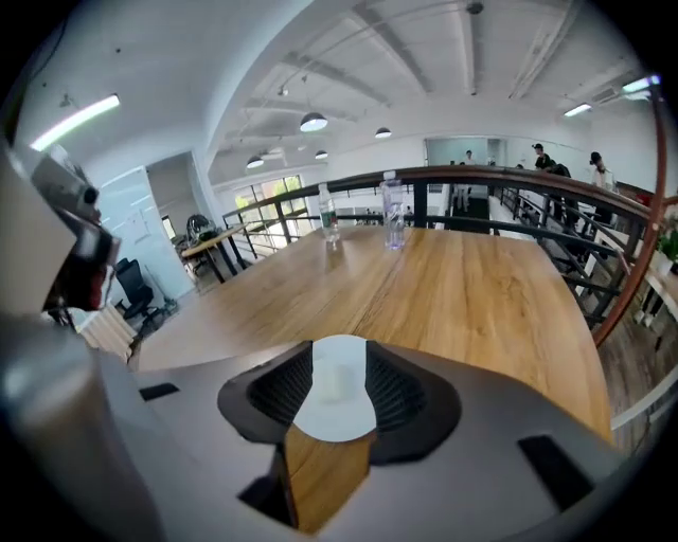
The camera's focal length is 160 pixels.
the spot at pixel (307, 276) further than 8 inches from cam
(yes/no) yes
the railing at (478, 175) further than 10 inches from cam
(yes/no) yes
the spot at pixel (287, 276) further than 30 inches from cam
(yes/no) no
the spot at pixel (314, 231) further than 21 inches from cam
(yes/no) yes
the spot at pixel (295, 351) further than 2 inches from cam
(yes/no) yes
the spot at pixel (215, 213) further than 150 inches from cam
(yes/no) no
